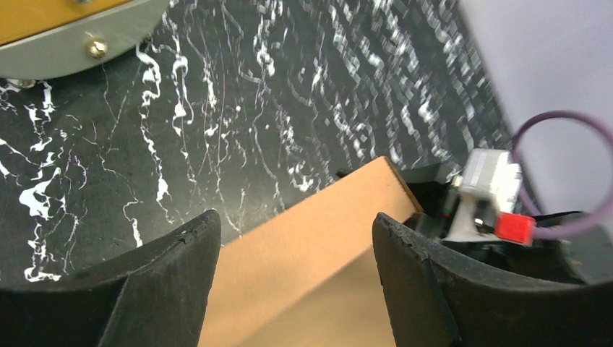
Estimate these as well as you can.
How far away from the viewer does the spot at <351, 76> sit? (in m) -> 0.551 meters.
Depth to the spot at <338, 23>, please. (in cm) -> 57.5 centimeters.
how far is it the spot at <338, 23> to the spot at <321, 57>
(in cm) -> 9.4 centimeters.
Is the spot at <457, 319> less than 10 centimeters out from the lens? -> Yep.
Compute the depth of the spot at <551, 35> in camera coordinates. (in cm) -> 63.0 centimeters.
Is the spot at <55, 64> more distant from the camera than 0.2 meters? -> Yep.
